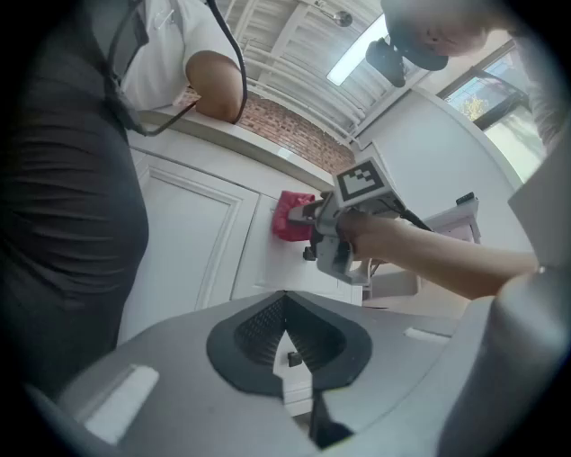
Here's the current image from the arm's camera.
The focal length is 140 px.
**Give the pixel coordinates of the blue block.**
Blue block not found

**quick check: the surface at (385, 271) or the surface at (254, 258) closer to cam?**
The surface at (254, 258)

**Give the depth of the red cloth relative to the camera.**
About 26.2 cm

